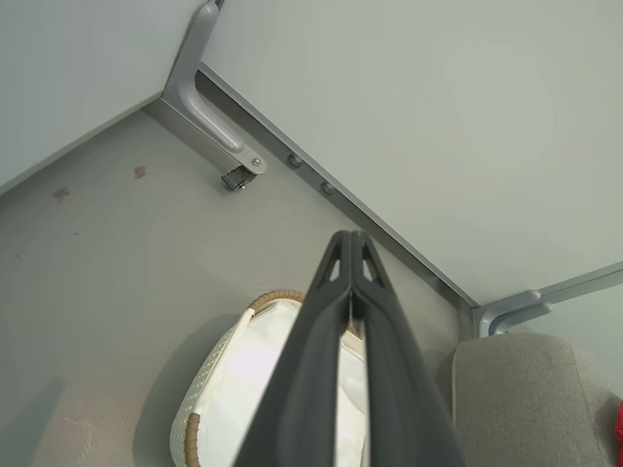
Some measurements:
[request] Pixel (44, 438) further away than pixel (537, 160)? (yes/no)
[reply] no
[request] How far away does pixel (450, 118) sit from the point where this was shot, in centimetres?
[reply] That's 53.7 cm.
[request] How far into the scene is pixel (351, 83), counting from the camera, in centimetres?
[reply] The depth is 54.9 cm.
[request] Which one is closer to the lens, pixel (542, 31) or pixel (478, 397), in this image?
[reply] The closer one is pixel (542, 31).
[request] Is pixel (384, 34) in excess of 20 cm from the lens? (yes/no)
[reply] yes
